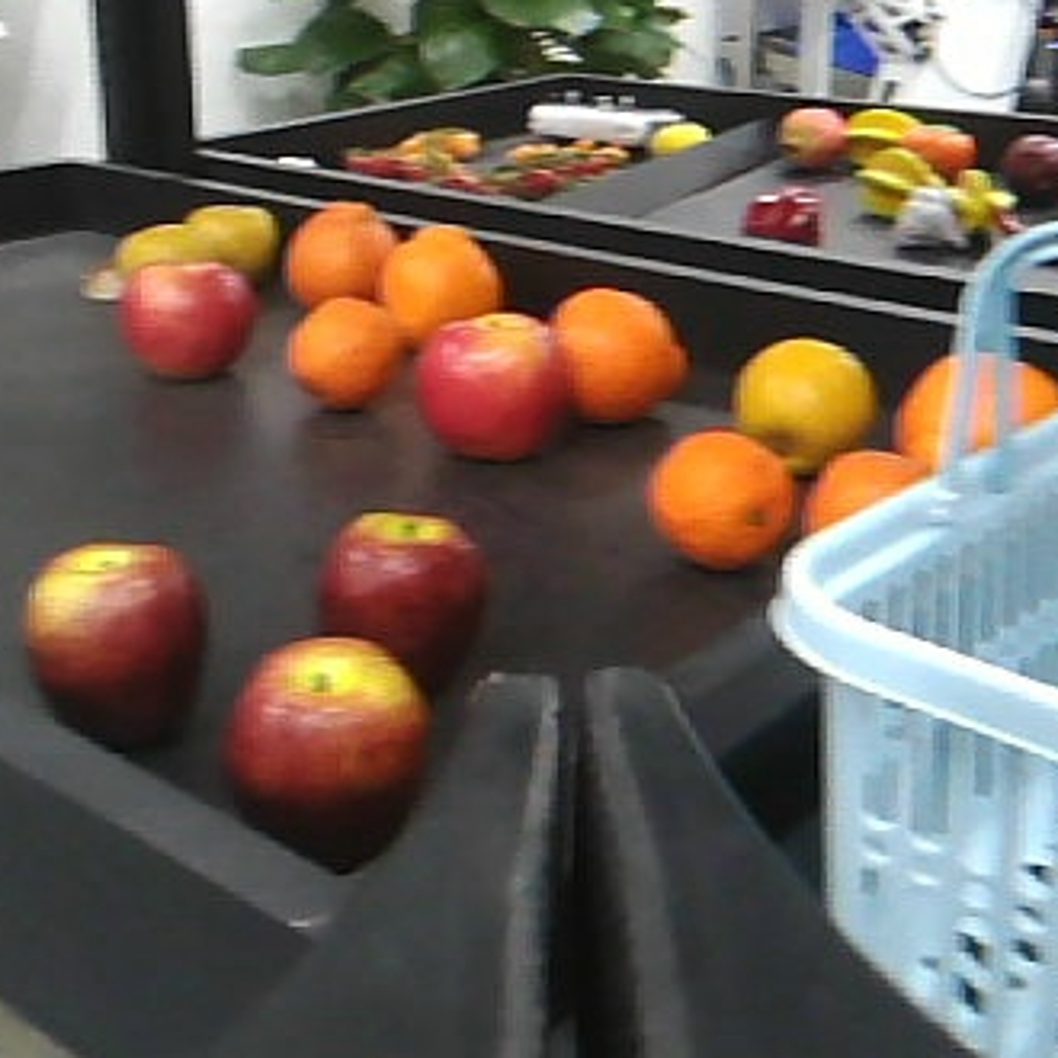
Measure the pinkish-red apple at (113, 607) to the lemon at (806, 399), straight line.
45.3 cm
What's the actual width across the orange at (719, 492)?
7.6 cm
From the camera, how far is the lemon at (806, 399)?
95.1 cm
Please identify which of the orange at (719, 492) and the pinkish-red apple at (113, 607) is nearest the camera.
the pinkish-red apple
